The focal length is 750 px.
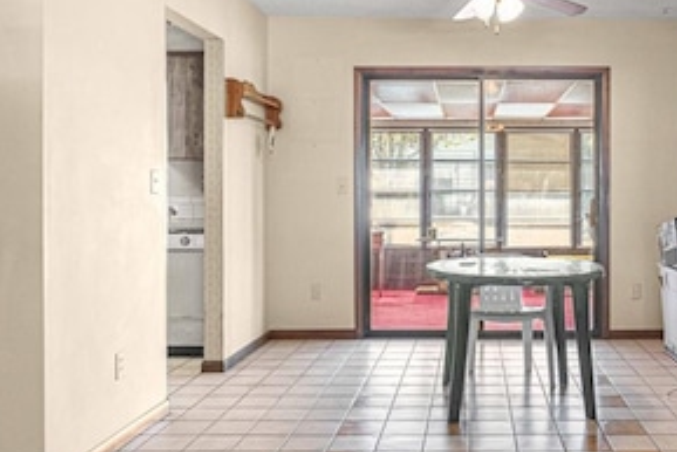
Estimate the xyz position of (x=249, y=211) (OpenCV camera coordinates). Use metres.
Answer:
(-0.61, -0.11, 5.71)

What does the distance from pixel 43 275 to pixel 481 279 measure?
184 cm

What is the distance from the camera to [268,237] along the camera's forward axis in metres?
6.15

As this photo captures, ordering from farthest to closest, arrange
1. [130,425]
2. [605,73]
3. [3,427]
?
[605,73], [130,425], [3,427]

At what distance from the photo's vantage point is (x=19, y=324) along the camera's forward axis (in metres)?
3.11

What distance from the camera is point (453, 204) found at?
20.5ft

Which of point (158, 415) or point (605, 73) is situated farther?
point (605, 73)

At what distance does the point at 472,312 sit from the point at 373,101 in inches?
110

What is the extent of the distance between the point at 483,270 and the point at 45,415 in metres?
1.98

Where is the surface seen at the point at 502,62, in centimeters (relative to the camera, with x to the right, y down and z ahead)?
(130, -130, 578)

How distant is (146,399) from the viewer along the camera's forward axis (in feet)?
13.2

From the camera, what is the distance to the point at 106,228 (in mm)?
3580

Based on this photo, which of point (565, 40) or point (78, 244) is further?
point (565, 40)

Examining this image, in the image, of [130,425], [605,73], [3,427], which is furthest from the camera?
[605,73]

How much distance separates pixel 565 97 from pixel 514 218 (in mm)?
1099

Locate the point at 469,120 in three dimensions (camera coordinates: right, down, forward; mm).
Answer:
(1099, -878, 6128)

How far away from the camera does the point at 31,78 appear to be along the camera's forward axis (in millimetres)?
3071

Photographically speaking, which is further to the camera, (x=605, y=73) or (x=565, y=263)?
(x=605, y=73)

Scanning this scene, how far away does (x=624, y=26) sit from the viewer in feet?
18.4

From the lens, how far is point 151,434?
3912 mm

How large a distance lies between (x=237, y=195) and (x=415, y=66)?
1719 mm

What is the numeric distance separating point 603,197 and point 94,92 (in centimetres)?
389

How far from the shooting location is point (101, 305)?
3557 millimetres
